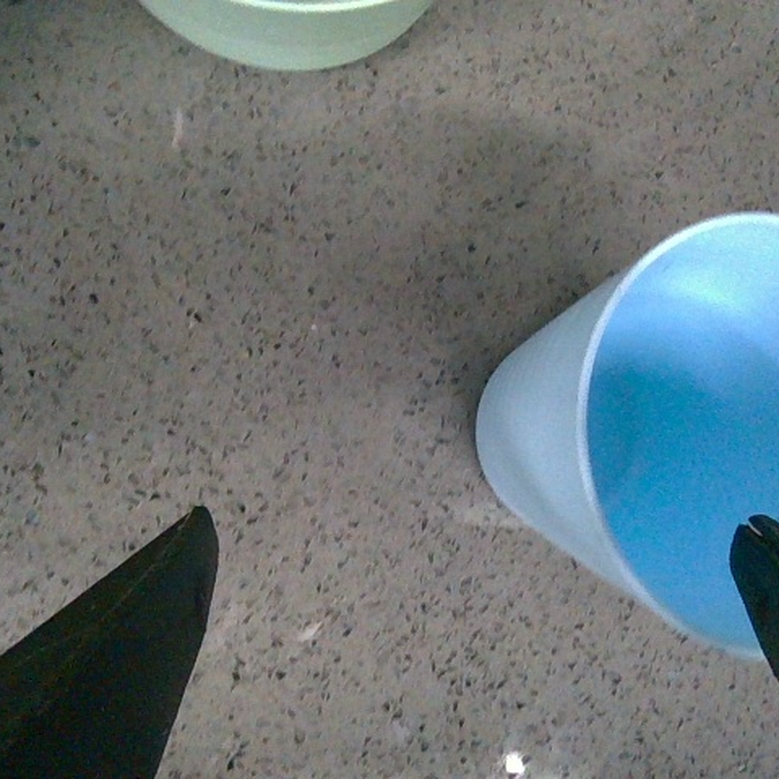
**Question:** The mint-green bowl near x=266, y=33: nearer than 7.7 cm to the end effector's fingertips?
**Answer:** no

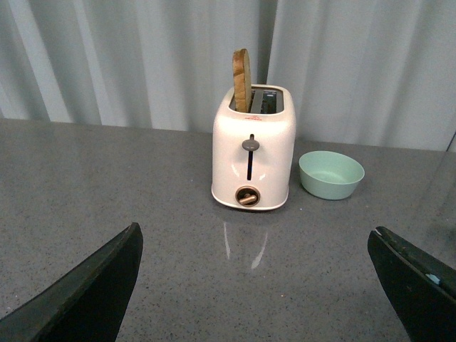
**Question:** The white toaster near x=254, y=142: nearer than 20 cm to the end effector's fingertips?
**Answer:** no

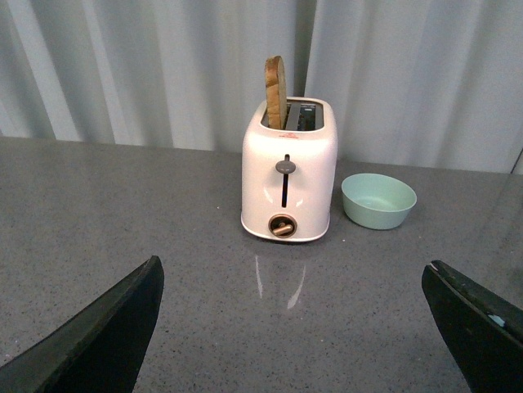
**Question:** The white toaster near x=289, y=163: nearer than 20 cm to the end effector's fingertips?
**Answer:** no

